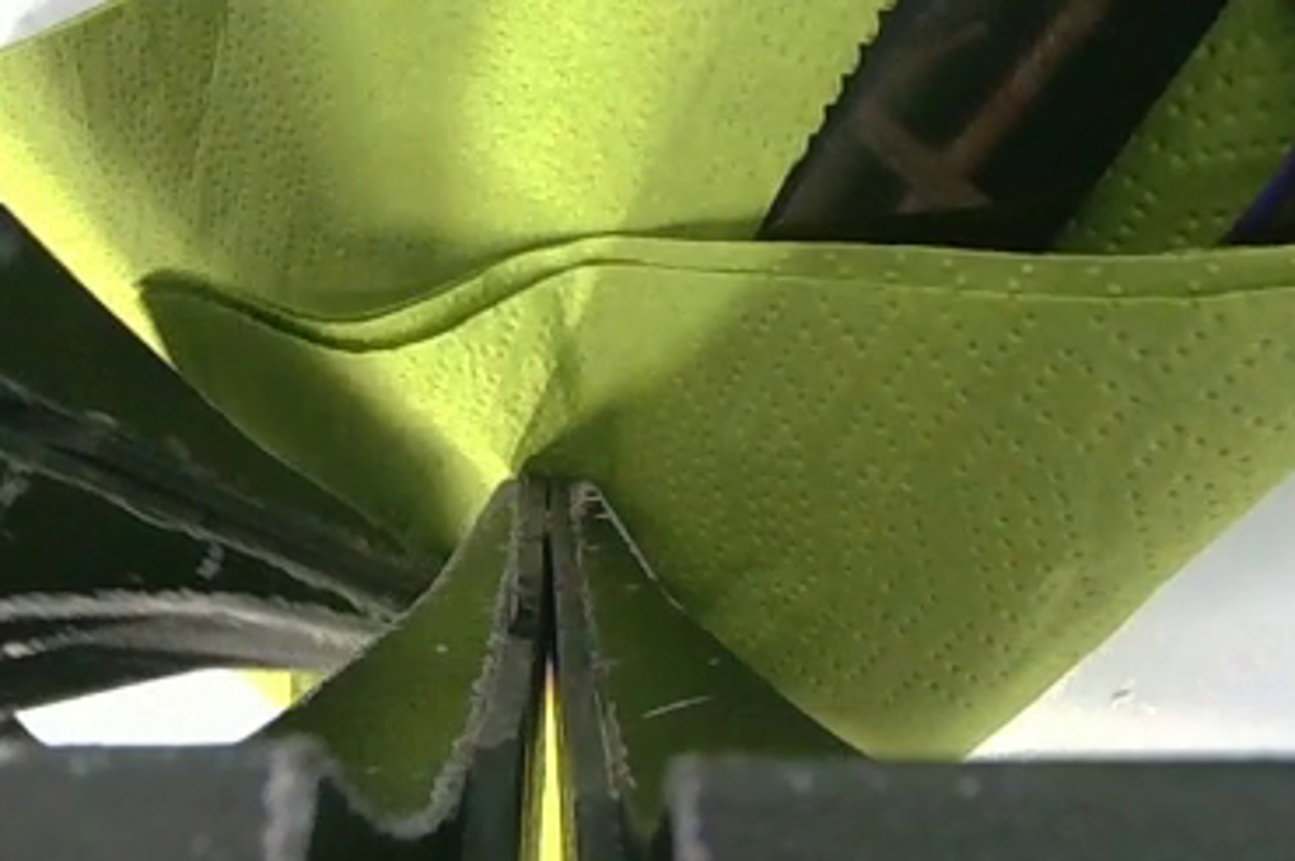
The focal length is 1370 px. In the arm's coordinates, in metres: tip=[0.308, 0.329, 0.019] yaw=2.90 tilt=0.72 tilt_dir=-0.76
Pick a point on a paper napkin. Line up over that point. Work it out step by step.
Paper napkin: at (897, 453)
Going straight down, the gripper lands at: (582, 481)
Offset right in the image ≈ 0.036 m
Offset up in the image ≈ 0.021 m
Image right, in the arm's axes = (cos(yaw), sin(yaw)) = (cos(2.90), sin(2.90)) = (-0.971, 0.239)
Image up, in the arm's axes = (-sin(yaw), cos(yaw)) = (-0.239, -0.971)
Move = offset right × image right + offset up × image up = 0.036 × (-0.971, 0.239) + 0.021 × (-0.239, -0.971) = (-0.040, -0.012) m
Target = tip + move = (0.308, 0.329) + (-0.040, -0.012) = (0.268, 0.317) m
Distance to move = √((-0.040)² + (-0.012)²) = 0.042 m
Lined up already (within 0.02 m)? 0.042 ≥ 0.02, so no
